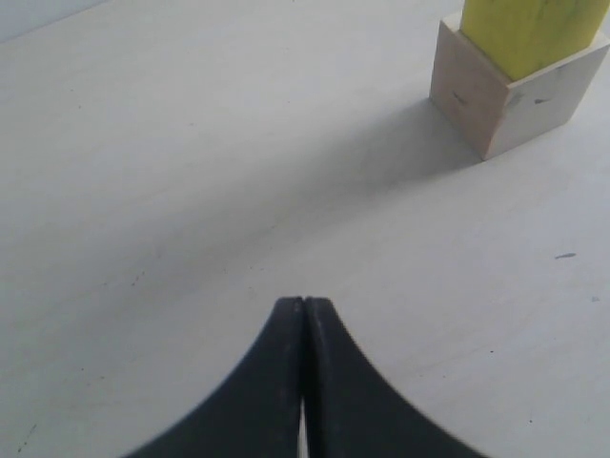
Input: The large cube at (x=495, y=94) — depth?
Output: 31.7 cm
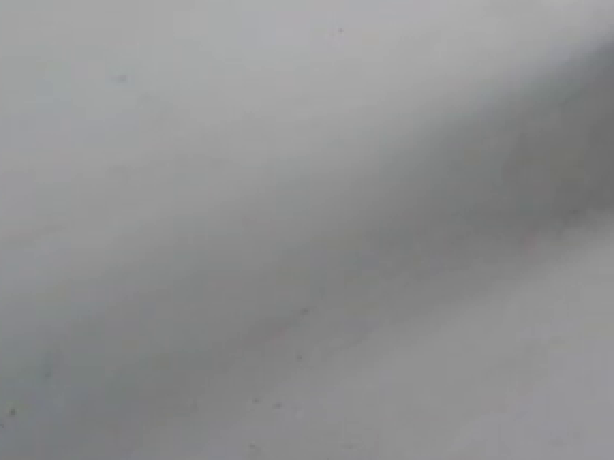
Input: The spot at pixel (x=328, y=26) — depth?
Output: 43.1 cm
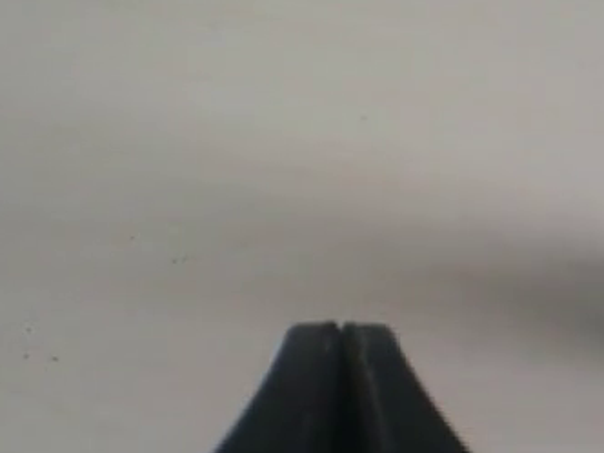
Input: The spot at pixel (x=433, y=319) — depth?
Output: 37.7 cm
